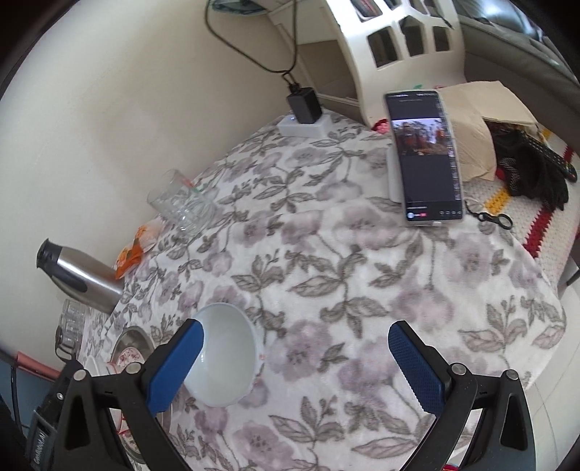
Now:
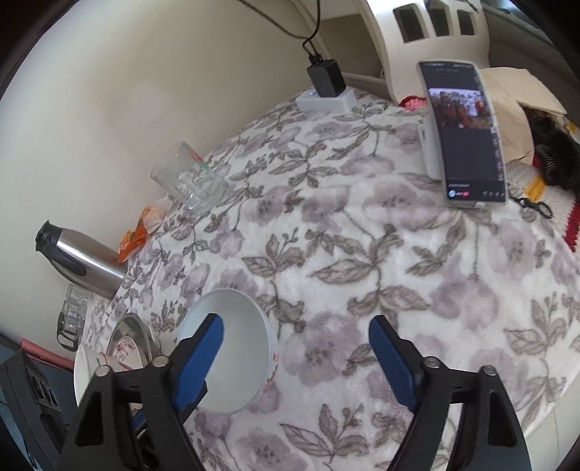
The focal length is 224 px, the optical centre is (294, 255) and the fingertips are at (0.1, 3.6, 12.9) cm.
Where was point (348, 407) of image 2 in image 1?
[323, 398]
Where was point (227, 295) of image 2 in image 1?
[220, 308]
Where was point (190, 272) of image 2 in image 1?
[185, 288]
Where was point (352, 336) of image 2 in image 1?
[324, 339]
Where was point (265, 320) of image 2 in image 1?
[253, 329]
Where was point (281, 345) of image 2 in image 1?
[267, 349]
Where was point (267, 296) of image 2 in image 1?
[254, 308]
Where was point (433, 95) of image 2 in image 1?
[396, 126]
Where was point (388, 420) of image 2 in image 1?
[358, 408]
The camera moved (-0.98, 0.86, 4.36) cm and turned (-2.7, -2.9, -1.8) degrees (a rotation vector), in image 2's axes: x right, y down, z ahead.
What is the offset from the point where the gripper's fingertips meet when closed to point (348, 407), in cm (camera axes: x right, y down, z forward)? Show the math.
Match in image 1: (323, 398)
Lens distortion: too large to triangulate
Depth by eye ≈ 15.2 cm
Right of the camera ≈ 4.5 cm
Down from the camera ≈ 12.7 cm
Offset = (right, down, depth) - fingertips = (4.5, 12.7, 15.2) - (0.1, 3.6, 12.9) = (4.4, 9.1, 2.3) cm
Is that point where the fingertips would close? no
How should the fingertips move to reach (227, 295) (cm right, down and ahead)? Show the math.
Match in image 1: (220, 308)
Lens distortion: small
With the camera's turn undone = (220, 308) rotated by (2.7, 2.9, 1.8) degrees = (232, 294)
Shift in x = 232 - 227 = 5 px, too small to triangulate
Depth by eye ≈ 19.8 cm
Right of the camera ≈ -6.1 cm
Down from the camera ≈ 3.7 cm
Offset = (right, down, depth) - fingertips = (-6.1, 3.7, 19.8) - (0.1, 3.6, 12.9) = (-6.2, 0.1, 6.9) cm
Is that point where the fingertips would close? no
